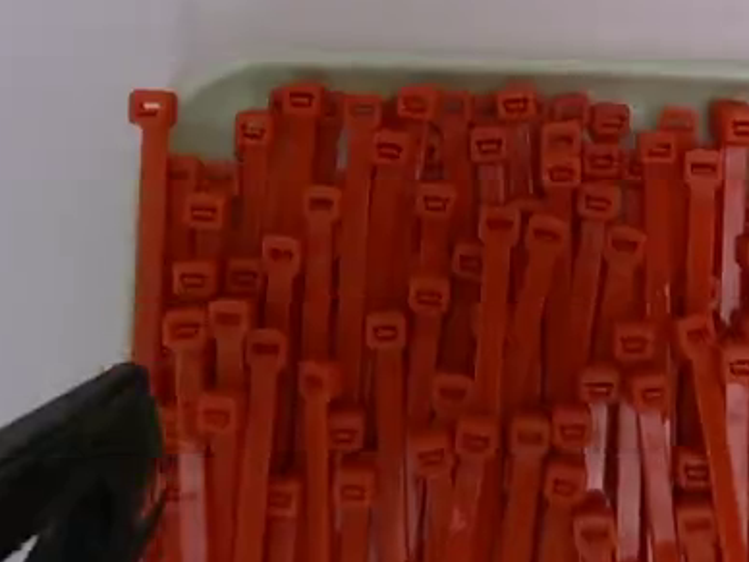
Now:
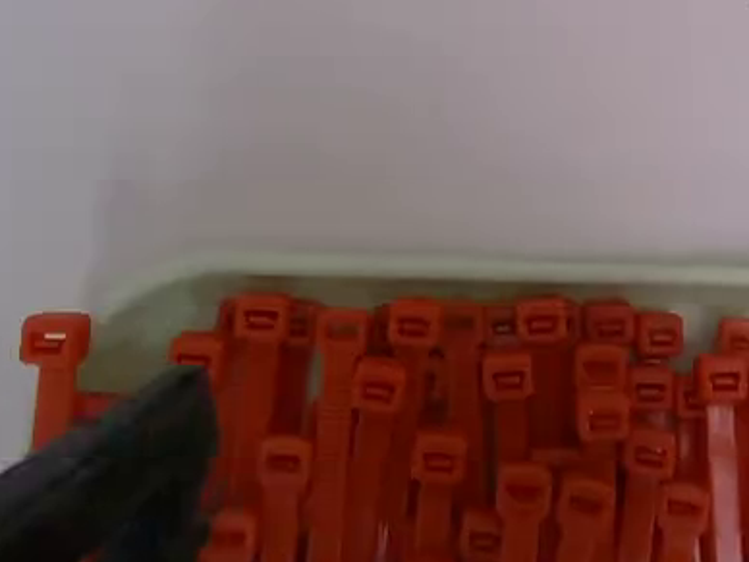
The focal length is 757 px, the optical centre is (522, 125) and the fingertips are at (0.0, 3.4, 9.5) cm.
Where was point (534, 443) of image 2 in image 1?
[511, 197]
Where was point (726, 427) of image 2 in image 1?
[659, 186]
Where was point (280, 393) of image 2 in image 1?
[317, 154]
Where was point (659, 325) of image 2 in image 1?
[610, 112]
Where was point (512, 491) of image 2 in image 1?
[490, 224]
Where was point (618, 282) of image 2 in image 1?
[580, 74]
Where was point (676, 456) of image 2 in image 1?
[620, 209]
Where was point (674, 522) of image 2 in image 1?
[617, 255]
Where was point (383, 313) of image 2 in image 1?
[393, 98]
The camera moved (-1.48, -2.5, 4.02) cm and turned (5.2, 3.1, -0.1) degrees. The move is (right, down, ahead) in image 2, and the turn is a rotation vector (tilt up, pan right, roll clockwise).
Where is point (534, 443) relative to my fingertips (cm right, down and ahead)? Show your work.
Same point in image 1: (511, 197)
Lens distortion: small
Without the rotation = (511, 197) rotated by (-5.2, -3.1, 0.1) degrees = (469, 267)
Disparity in y = 267 - 443 = -176 px
Pixels from centre = 267 - 125 = 142 px
Depth = (focal length * move down - pixels from centre * move ahead) / disparity = (757 * (-2.5) - 142 * 4.02) / (-176) = (-1892.5 - 570.84) / (-176) = -2463.34 / (-176) = 14.0 cm
Right of the camera = (x - centre x) * depth / focal length = (534 - 522) * 14.0 / 757 = 0.2 cm
Down from the camera = (y - centre y) * depth / focal length = (443 - 125) * 14.0 / 757 = 5.9 cm
From the fingertips = (right, down, depth) - fingertips = (0.2, 5.9, 14.0) - (0.0, 3.4, 9.5) = (0.2, 2.5, 4.5) cm
Between the fingers? no
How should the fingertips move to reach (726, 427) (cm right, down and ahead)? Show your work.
Same point in image 1: (659, 186)
Lens distortion: small
Without the rotation = (659, 186) rotated by (-5.2, -3.1, 0.1) degrees = (618, 255)
Disparity in y = 255 - 427 = -172 px
Pixels from centre = 255 - 125 = 130 px
Depth = (focal length * move down - pixels from centre * move ahead) / disparity = (757 * (-2.5) - 130 * 4.02) / (-172) = (-1892.5 - 522.6) / (-172) = -2415.1 / (-172) = 14.0 cm
Right of the camera = (x - centre x) * depth / focal length = (726 - 522) * 14.0 / 757 = 3.8 cm
Down from the camera = (y - centre y) * depth / focal length = (427 - 125) * 14.0 / 757 = 5.6 cm
From the fingertips = (right, down, depth) - fingertips = (3.8, 5.6, 14.0) - (0.0, 3.4, 9.5) = (3.8, 2.2, 4.5) cm
Between the fingers? no
